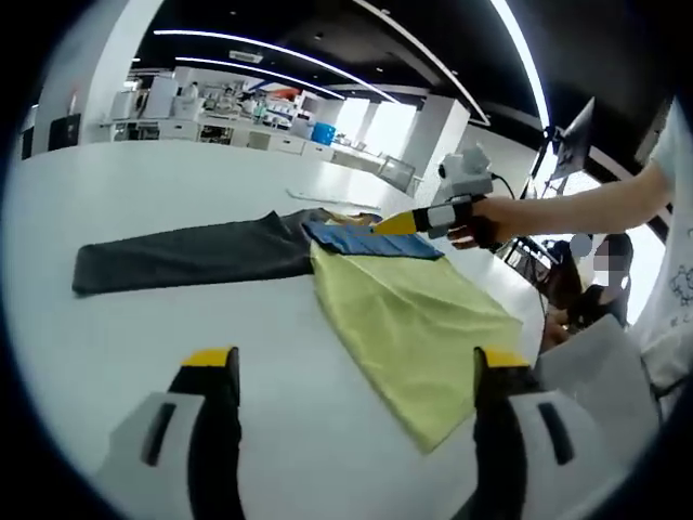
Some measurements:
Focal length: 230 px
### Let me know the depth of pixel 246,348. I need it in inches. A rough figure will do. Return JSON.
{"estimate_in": 7}

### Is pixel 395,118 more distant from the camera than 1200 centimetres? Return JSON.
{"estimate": false}

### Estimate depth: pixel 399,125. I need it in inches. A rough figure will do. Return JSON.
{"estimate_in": 207}

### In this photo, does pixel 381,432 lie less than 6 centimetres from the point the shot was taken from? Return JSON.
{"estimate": false}

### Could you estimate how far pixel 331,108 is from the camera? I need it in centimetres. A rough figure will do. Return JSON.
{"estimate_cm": 615}

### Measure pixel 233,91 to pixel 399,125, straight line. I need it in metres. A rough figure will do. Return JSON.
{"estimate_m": 4.81}

